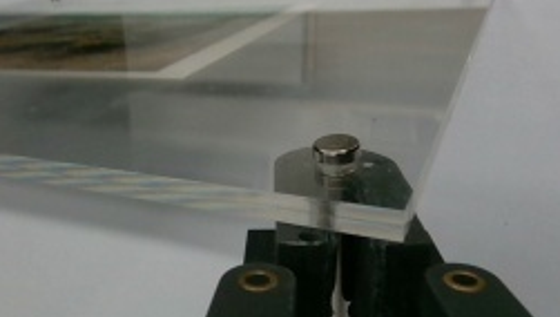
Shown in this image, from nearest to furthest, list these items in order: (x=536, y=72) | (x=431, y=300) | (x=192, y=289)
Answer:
(x=431, y=300) → (x=192, y=289) → (x=536, y=72)

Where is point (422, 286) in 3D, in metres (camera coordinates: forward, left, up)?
(0.069, -0.020, -0.018)

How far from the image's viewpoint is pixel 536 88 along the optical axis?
0.202 m

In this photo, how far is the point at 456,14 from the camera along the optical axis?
25.5cm

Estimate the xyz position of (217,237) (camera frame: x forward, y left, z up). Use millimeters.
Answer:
(178, 23, -29)

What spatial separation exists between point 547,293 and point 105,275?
146 millimetres

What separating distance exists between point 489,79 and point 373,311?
170mm

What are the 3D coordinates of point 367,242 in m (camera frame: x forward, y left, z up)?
(0.076, -0.014, -0.013)

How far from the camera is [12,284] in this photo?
0.182 meters

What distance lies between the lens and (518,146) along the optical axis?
0.590ft

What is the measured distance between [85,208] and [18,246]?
0.029 metres

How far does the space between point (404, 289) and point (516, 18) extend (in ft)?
0.717

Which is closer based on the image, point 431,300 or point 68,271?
point 431,300

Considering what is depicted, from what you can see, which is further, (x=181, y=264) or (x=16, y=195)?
(x=16, y=195)

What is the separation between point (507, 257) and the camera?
5.78 inches

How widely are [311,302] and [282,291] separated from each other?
11mm

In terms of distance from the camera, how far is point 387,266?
0.072 meters

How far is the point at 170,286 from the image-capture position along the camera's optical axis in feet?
0.544

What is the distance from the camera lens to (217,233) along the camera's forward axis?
18.0 centimetres

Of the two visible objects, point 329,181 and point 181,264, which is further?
point 181,264

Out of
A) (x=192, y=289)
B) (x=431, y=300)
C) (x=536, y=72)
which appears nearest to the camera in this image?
(x=431, y=300)

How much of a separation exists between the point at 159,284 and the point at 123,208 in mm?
46

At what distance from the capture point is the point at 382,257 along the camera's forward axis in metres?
0.072
